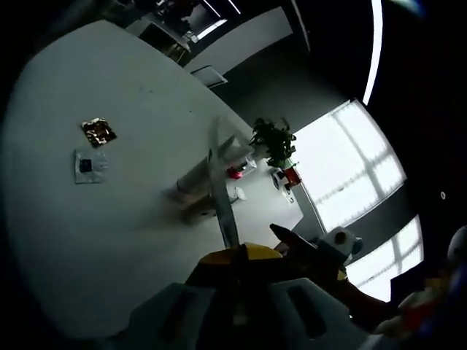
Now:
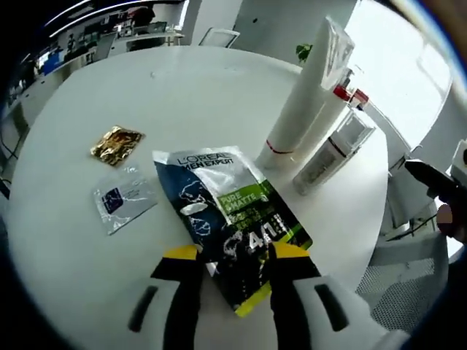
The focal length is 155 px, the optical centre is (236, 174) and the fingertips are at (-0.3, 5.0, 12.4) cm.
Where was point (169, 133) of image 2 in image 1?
[130, 145]
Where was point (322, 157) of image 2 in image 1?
[200, 204]
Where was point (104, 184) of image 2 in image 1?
[83, 152]
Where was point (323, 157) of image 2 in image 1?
[200, 204]
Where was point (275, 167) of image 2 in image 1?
[176, 198]
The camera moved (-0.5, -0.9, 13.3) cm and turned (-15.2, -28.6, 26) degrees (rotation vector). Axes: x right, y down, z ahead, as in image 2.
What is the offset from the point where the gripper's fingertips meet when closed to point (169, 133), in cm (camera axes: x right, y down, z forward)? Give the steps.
Same point in image 1: (130, 145)
Lens distortion: too large to triangulate
Estimated depth ~ 19.4 cm
Right of the camera ~ -9.3 cm
Down from the camera ~ -5.7 cm
From the fingertips = (right, down, depth) - fingertips = (-9.3, -5.7, 19.4) - (-0.3, 5.0, 12.4) = (-9.0, -10.7, 7.0) cm
Between the fingers? no
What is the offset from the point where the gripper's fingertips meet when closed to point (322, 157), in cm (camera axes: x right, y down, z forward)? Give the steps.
Same point in image 1: (200, 204)
Lens distortion: too large to triangulate
Estimated depth ~ 14.2 cm
Right of the camera ~ 8.9 cm
Down from the camera ~ -1.7 cm
From the fingertips = (right, down, depth) - fingertips = (8.9, -1.7, 14.2) - (-0.3, 5.0, 12.4) = (9.2, -6.7, 1.8) cm
Between the fingers? no
